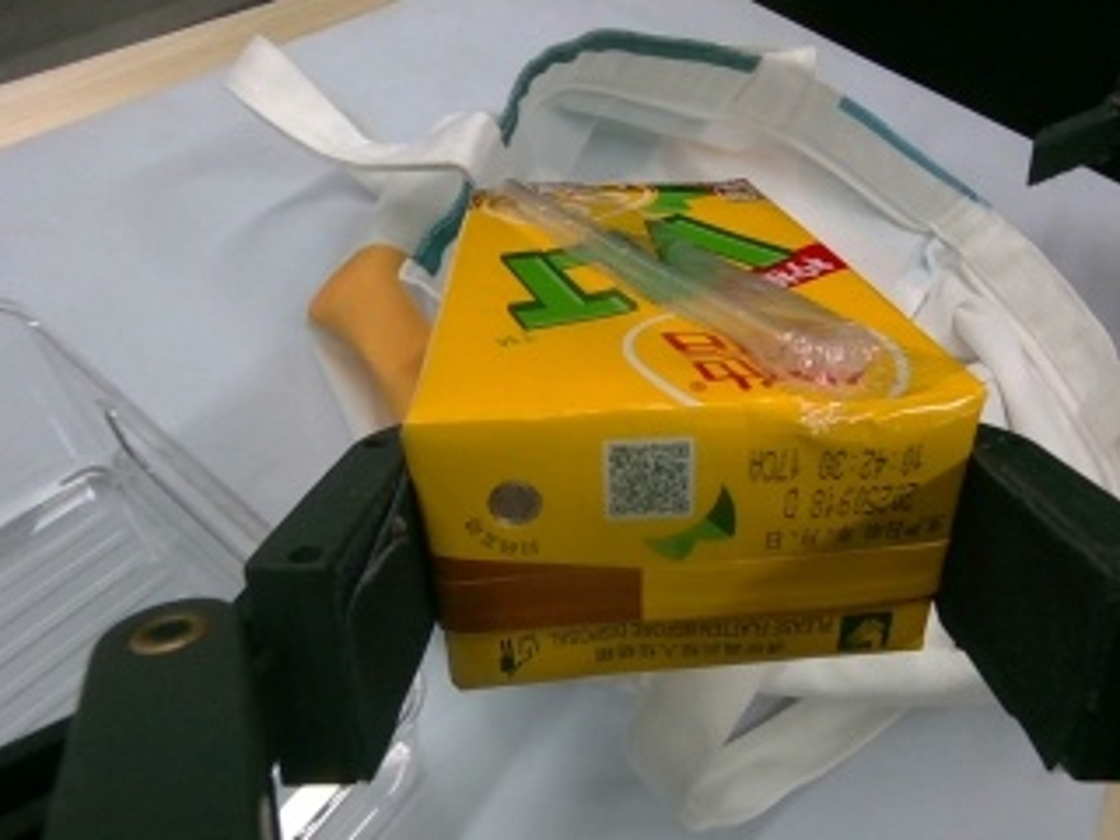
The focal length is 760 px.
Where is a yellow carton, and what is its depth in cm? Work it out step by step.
Position in the image: (687, 512)
Edges: (406, 447), (982, 395)
Span in the image = √((982 - 406)² + (447 - 395)²) = 578 px
True span ≈ 6.2 cm
Distance = focal length · true span / span in the image = 760 · 6.2 / 578 = 8.2 cm
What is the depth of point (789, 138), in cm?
35.1
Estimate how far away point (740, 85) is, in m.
0.324
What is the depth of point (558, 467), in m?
0.081
